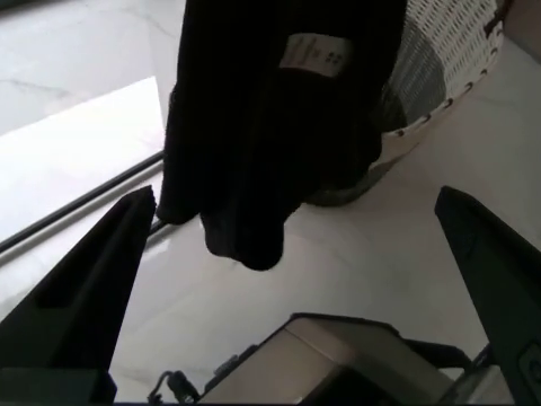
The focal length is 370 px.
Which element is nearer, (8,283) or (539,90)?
(8,283)

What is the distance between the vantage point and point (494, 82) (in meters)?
1.119

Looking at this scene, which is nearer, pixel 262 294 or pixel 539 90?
pixel 262 294

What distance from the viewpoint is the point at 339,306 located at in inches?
29.17

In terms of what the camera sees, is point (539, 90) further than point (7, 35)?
Yes

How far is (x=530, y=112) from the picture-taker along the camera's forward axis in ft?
3.563

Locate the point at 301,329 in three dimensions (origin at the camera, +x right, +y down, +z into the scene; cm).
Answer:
(4.2, 17.6, 50.9)

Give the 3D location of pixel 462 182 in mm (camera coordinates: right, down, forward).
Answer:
(482, -53, 926)

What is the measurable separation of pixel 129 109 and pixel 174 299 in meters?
0.424

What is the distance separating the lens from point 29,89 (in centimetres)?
76.3

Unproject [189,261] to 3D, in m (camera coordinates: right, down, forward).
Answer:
(-0.159, 0.113, 0.712)

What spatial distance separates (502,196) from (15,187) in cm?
109.8

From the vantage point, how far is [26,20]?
2.677 feet

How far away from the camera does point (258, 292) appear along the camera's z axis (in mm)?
718

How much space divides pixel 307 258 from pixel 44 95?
2.162ft

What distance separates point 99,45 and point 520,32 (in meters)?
1.250

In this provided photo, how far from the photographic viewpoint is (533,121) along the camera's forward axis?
106.7 cm

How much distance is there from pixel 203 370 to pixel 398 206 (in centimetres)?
55.2

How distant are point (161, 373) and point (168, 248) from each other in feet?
0.737

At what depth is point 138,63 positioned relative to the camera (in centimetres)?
84.1

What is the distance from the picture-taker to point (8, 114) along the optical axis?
73.5 cm
